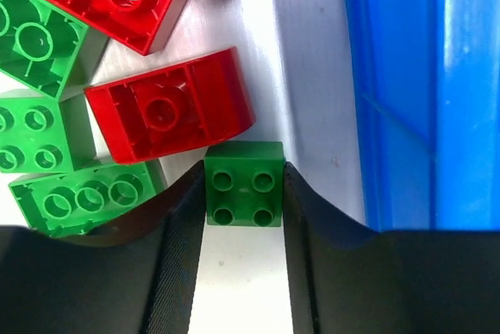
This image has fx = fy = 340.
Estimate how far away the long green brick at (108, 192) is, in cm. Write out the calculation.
Real span ≈ 6.5 cm
Endpoints: (22, 212), (162, 180)
Apparent span = √((162 − 22)² + (212 − 180)²) = 144 px
Distance = focal length × real span / apparent span = 340 × 6.5 / 144 = 15.3 cm
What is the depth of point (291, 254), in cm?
9.6
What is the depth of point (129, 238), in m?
0.067
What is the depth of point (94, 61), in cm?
13.2
